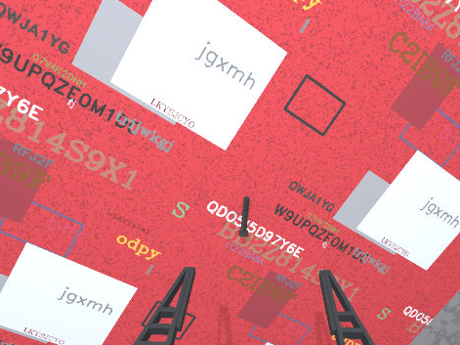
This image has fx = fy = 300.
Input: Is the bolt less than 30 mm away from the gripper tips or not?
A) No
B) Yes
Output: A)
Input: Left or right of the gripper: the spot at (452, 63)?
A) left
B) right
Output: B)
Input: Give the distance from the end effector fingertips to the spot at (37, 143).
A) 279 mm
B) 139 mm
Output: B)
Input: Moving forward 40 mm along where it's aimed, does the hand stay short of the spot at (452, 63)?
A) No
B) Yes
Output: B)
